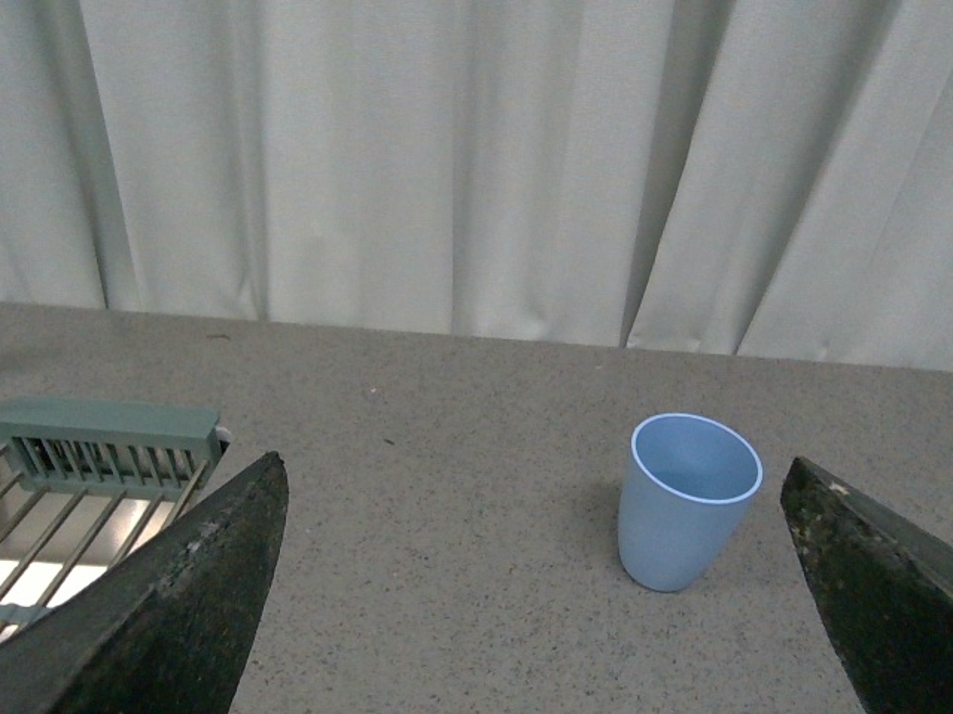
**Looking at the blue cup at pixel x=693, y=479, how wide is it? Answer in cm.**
About 7.0 cm

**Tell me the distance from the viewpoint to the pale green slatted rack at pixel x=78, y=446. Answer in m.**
About 0.492 m

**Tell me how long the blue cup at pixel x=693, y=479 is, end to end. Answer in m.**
About 0.118 m

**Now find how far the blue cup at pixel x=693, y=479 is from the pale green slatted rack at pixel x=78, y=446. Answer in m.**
About 0.491 m

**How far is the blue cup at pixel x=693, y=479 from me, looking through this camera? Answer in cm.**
About 41.5 cm

